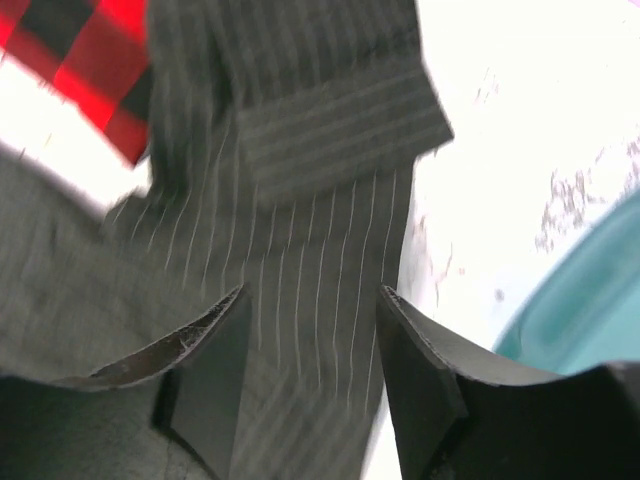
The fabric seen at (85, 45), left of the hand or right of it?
Left
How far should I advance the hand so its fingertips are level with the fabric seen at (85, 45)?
Approximately 14.4 cm
